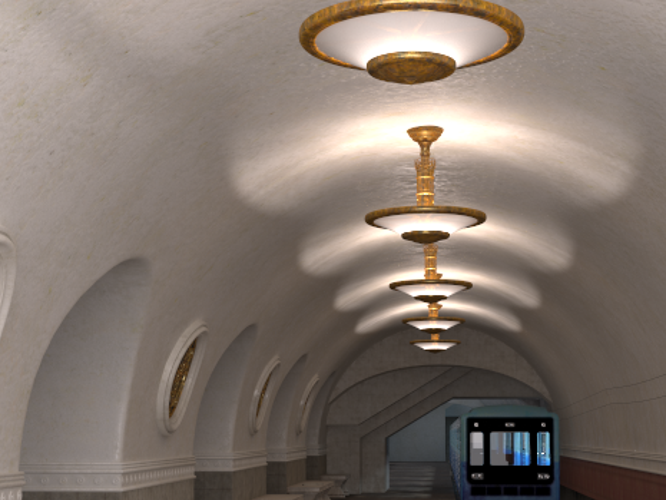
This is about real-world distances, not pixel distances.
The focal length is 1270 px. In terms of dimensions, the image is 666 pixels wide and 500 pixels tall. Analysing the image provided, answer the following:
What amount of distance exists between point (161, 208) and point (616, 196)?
159 inches

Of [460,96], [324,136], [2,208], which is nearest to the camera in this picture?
[2,208]

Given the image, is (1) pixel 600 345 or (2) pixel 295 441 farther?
(2) pixel 295 441

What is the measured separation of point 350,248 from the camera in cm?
1593

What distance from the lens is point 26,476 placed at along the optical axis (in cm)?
1122

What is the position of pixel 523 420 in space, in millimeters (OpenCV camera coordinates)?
(4197, 3751, 27747)

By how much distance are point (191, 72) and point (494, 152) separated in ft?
14.1

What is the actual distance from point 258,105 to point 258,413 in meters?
10.9

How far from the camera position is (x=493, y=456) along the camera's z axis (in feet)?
90.9

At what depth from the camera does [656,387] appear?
604 inches

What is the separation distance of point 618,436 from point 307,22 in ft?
49.6

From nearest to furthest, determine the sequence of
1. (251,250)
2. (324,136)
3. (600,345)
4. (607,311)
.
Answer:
1. (324,136)
2. (251,250)
3. (607,311)
4. (600,345)

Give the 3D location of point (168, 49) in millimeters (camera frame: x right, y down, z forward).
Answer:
(-910, -1102, 7147)

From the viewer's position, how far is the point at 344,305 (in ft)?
67.9

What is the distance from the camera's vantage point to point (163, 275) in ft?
35.3

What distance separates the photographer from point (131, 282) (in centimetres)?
1058

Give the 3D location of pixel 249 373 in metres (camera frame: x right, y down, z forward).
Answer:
(-1.14, 1.69, 17.30)

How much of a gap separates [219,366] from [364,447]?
50.6ft

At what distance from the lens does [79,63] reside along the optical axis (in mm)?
6586

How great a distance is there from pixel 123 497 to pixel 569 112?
203 inches

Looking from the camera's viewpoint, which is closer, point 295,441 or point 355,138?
point 355,138

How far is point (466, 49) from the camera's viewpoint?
565 centimetres

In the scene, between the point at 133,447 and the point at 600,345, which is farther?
the point at 600,345
